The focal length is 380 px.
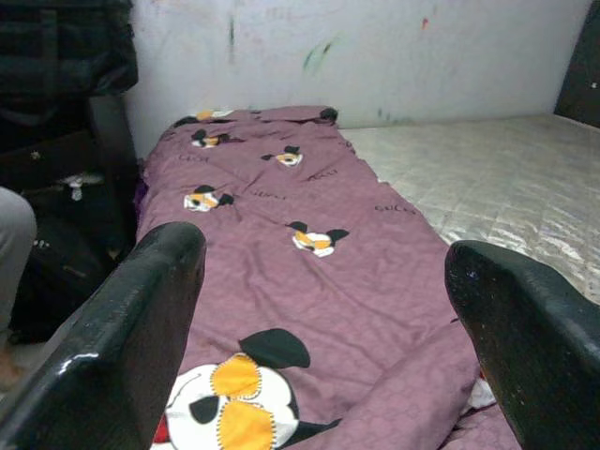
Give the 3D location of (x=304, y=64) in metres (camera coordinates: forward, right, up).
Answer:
(1.380, 0.005, 0.581)

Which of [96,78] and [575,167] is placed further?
[575,167]

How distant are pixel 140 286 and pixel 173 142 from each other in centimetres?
126.3

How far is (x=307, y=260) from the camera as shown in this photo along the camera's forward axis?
0.72 metres

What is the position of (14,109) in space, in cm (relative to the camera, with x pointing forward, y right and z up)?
(90.6, -68.3, 27.5)

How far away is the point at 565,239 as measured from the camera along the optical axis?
32.43 inches

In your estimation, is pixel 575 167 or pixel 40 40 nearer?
pixel 40 40

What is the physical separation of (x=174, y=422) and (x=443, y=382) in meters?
0.31

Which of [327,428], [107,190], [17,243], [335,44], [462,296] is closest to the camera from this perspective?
[462,296]

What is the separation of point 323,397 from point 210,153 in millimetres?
866

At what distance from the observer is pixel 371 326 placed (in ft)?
1.88

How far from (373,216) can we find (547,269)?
0.80 metres

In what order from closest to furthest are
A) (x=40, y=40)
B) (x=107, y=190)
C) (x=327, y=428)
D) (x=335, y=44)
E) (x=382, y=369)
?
(x=327, y=428), (x=382, y=369), (x=40, y=40), (x=107, y=190), (x=335, y=44)

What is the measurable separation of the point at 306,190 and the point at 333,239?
22.9cm

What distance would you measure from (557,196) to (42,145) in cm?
134.1

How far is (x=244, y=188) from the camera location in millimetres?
977

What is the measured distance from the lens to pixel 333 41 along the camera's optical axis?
53.95 inches

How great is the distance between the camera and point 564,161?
4.071 feet

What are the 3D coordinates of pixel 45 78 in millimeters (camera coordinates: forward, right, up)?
(885, -596, 341)

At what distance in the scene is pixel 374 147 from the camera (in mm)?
1336

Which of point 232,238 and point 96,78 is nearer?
point 232,238

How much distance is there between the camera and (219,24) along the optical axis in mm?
1258

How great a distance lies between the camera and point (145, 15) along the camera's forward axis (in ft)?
3.92
